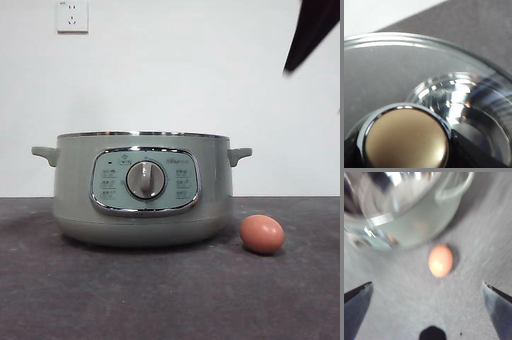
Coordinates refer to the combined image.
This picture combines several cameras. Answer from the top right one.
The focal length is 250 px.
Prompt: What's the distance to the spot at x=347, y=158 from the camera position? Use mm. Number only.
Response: 98

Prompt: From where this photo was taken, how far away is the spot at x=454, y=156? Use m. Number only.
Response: 0.11

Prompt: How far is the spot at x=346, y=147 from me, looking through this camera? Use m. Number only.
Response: 0.11

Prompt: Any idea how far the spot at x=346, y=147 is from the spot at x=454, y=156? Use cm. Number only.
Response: 5

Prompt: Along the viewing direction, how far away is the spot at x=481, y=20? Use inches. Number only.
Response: 33

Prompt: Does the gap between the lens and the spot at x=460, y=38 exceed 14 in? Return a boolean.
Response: True

